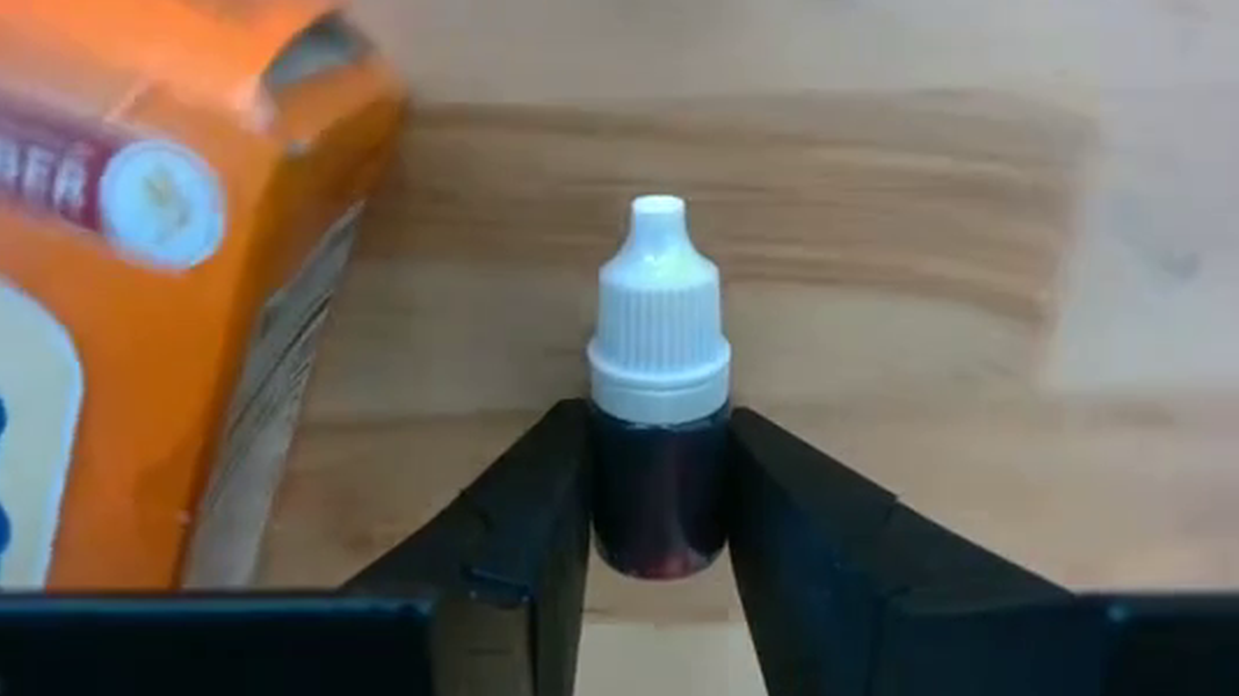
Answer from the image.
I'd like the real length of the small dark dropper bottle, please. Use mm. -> 47 mm.
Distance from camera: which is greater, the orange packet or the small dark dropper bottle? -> The small dark dropper bottle.
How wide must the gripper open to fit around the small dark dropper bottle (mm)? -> 16 mm.
